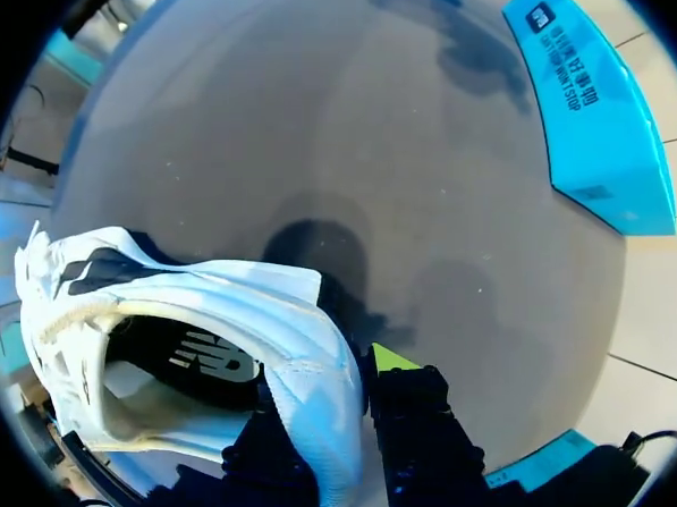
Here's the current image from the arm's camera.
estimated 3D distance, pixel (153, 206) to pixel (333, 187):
15.0 centimetres
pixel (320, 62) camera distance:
15.5 centimetres
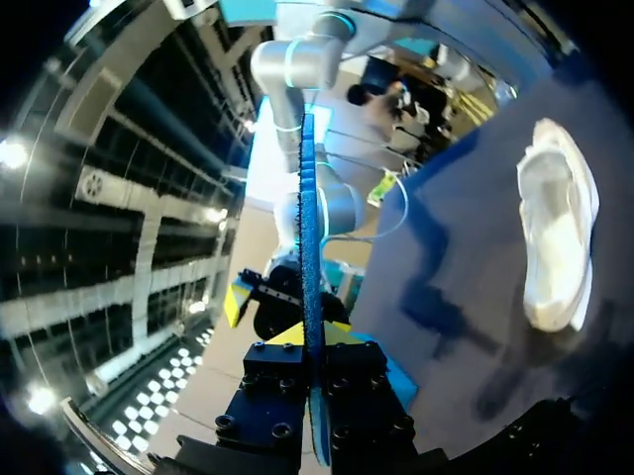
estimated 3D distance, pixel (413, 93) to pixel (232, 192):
604.4 centimetres
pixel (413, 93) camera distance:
159.7 centimetres
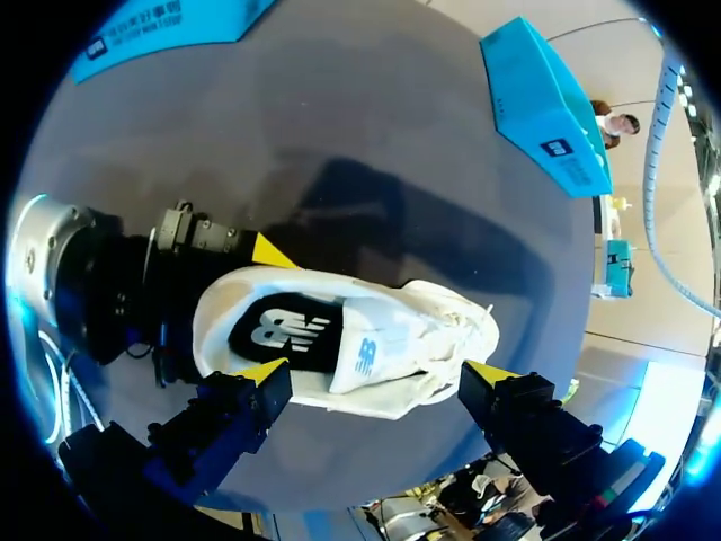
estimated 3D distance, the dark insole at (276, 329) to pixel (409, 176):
20.3 centimetres
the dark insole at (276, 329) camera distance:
16.1 centimetres
